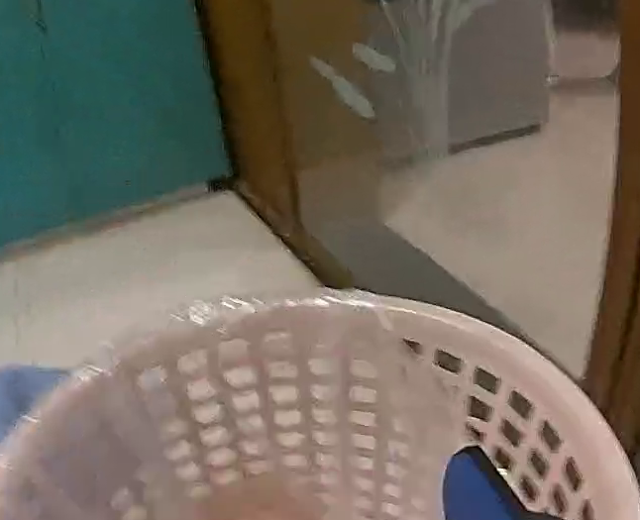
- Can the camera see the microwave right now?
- No
- Point (227, 71) or the white lattice basket at (425, 381), which one's closer?
- The white lattice basket at (425, 381)
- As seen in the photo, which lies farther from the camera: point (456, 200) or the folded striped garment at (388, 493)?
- This image doesn't seem to have a folded striped garment in it.
